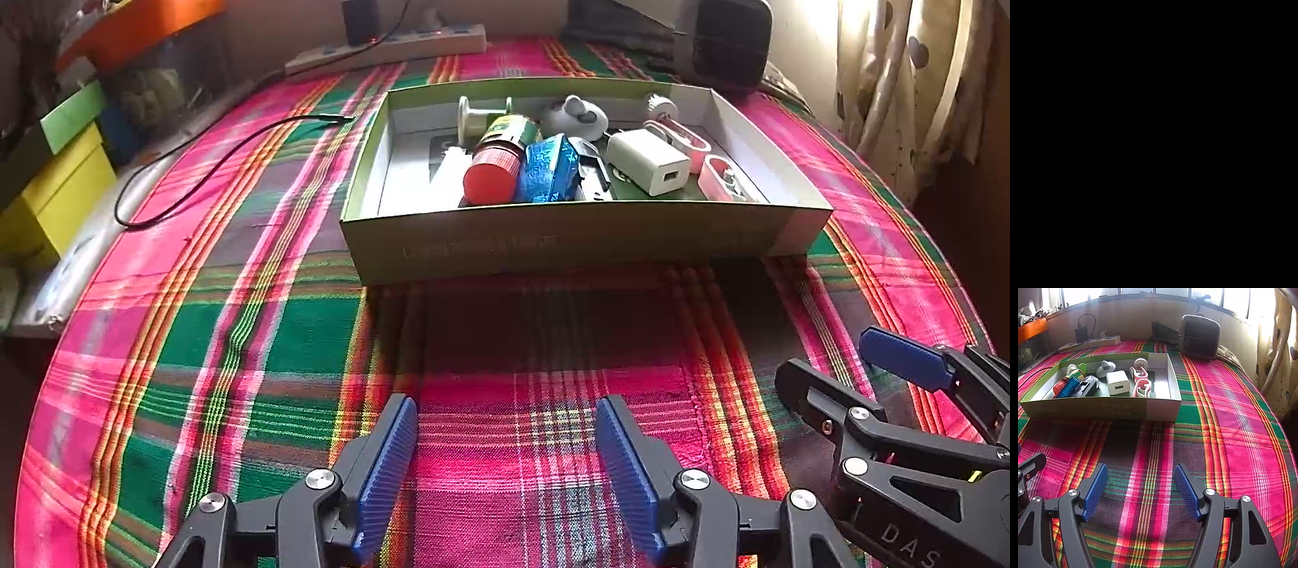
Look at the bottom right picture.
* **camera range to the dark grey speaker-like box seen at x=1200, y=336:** 0.262 m.
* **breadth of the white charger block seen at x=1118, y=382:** 0.031 m.
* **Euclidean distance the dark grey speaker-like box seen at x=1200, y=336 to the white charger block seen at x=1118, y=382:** 0.283 m.
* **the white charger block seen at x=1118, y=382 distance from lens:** 0.181 m.
